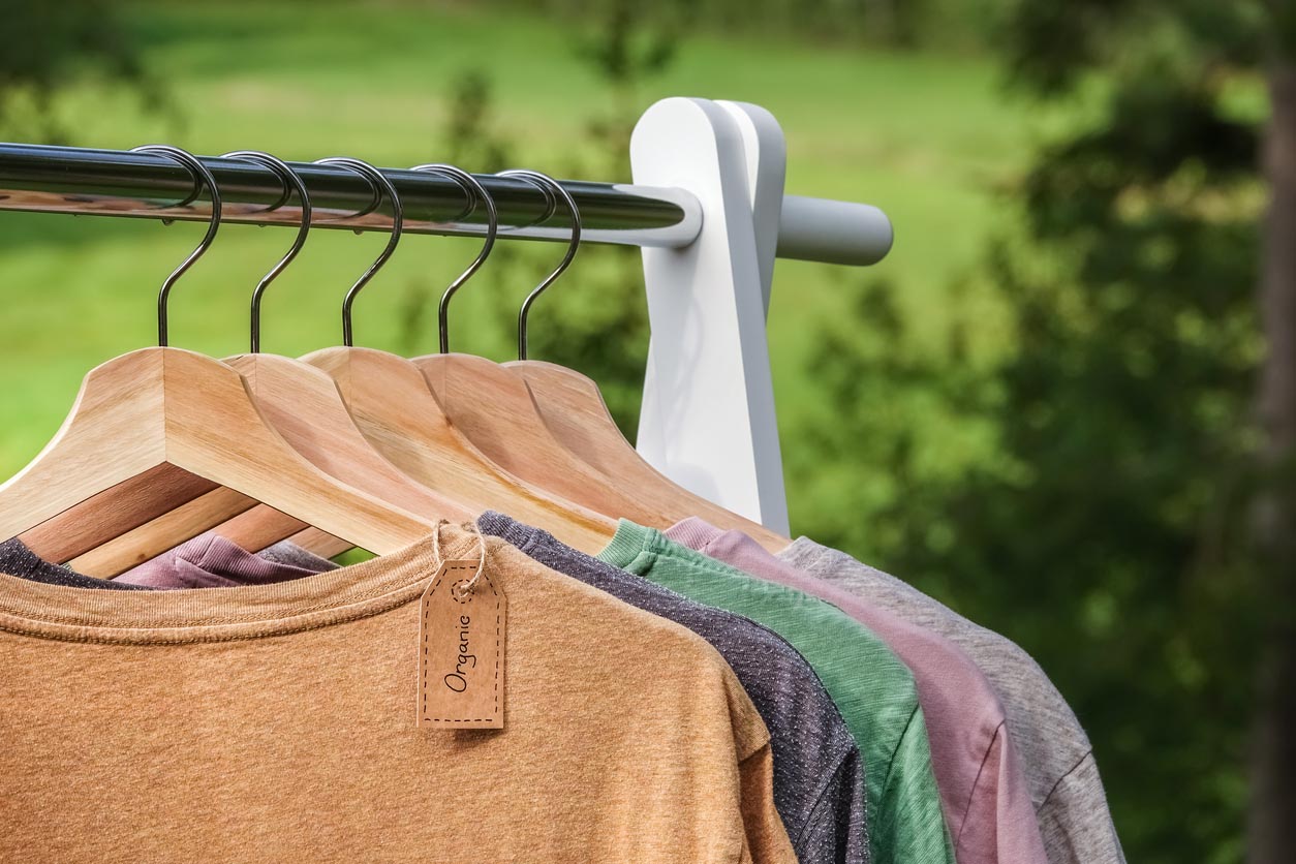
Operator: Compute the depth of the brown paper tag in camera coordinates. Roughly is fine.
Robot: The depth is 33 in.
Operator: Report the depth value at the curved hanger hook located at [212, 224]. Roughly is fine.
Robot: Close to 36 in.
Operator: Check: the spot at [104, 190] nearer than 45 in to camera? (Y/N)
Robot: Y
Operator: The curved hanger hook located at [212, 224] from the brown paper tag located at [462, 650], distance? Roughly is fine.
Robot: My estimate is 9 in.
Operator: Tell me the distance from the viewpoint to the spot at [640, 482]. Roughly is fine.
Robot: The depth is 40 in.
Operator: How far away does the spot at [793, 602] sit from the point where this was shot? Roughly is fine.
Robot: Looks like 35 in.
Operator: dist the spot at [793, 602] to the spot at [104, 190]? Roughly is fine.
Robot: Roughly 13 in in a straight line.
